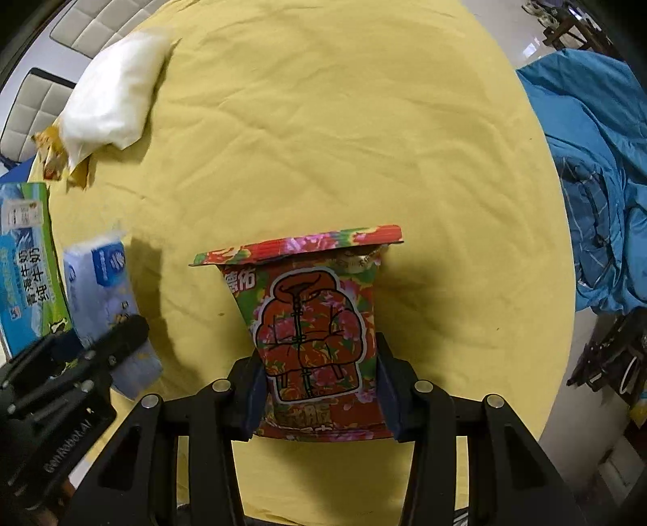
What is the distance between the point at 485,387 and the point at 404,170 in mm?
146

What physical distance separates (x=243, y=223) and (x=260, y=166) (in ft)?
0.110

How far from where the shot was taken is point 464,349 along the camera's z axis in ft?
0.417

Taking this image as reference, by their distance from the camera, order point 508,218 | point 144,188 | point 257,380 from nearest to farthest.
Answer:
point 257,380 → point 508,218 → point 144,188

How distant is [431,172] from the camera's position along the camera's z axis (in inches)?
4.59

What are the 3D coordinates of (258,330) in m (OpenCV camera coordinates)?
(-0.026, 0.024, 0.099)

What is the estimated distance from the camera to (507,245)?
0.376 feet

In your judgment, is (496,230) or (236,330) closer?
(496,230)

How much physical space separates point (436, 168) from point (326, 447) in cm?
19.7

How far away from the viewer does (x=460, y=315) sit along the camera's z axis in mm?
125

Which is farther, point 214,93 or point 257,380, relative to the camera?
point 214,93

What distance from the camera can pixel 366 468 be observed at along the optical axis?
15.2cm

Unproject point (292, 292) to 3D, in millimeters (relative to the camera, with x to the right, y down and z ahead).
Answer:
(-12, 8, 98)

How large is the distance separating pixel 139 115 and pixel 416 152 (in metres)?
0.200

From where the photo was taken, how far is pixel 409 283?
0.127 meters

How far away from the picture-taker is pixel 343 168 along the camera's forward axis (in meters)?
0.123

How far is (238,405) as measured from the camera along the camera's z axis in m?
0.073

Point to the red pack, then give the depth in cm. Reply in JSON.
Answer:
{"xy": [316, 340], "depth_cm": 9.9}
